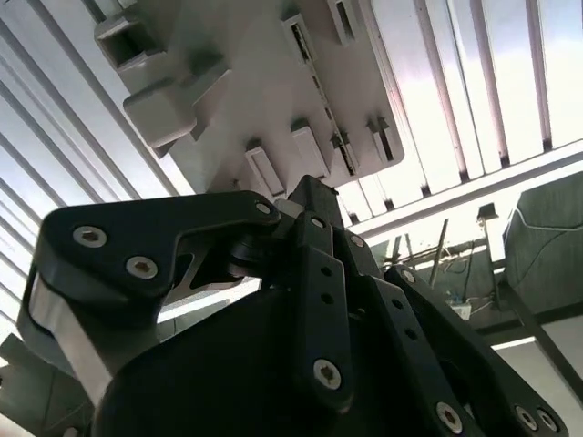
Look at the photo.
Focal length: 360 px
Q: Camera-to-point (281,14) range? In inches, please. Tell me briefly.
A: From the viewpoint of this photo, point (281,14) is 11.2 in away.
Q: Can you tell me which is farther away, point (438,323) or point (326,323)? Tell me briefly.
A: Depth comparison of point (438,323) and point (326,323): the farther is point (438,323).
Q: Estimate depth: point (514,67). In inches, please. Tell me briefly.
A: The distance from the camera to point (514,67) is 12.2 in.
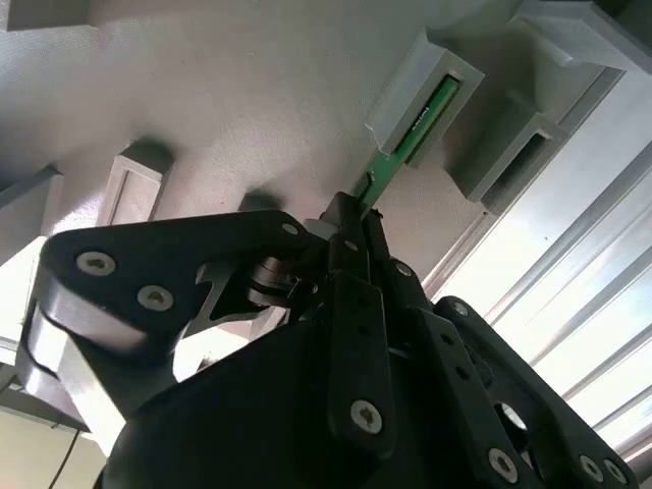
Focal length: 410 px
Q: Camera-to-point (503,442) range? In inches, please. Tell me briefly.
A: From the viewpoint of this photo, point (503,442) is 2.9 in away.
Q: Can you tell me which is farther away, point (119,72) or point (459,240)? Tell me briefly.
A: Depth comparison of point (119,72) and point (459,240): the farther is point (459,240).
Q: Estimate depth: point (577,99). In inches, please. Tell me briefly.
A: The distance from the camera to point (577,99) is 5.8 in.
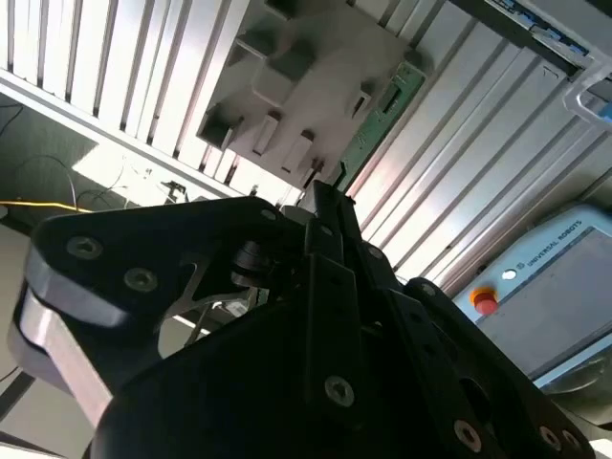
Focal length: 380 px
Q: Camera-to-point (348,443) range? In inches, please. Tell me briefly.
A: From the viewpoint of this photo, point (348,443) is 2.5 in away.
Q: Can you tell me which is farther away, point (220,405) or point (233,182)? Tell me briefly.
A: Depth comparison of point (220,405) and point (233,182): the farther is point (233,182).
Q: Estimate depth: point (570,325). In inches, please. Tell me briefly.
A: The distance from the camera to point (570,325) is 20.9 in.
